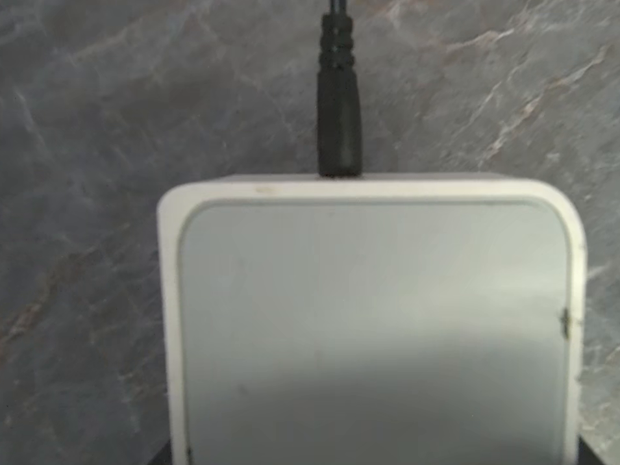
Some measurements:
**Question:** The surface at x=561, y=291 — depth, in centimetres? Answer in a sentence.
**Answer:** From where the picture was taken, the surface at x=561, y=291 is about 6.7 centimetres away.

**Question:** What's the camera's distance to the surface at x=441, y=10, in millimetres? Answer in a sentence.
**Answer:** In camera coordinates, the surface at x=441, y=10 has a depth of 137 millimetres.

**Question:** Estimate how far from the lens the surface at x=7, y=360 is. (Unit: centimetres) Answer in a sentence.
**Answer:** From where the picture was taken, the surface at x=7, y=360 is about 13.6 centimetres away.

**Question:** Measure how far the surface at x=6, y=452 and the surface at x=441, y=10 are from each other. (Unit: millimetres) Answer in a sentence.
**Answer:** distance from the surface at x=6, y=452 to the surface at x=441, y=10 is roughly 176 millimetres

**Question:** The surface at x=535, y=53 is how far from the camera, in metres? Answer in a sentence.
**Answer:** The z-distance from the camera to the surface at x=535, y=53 is 0.136 metres.

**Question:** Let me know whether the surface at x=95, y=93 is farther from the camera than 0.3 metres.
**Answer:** no

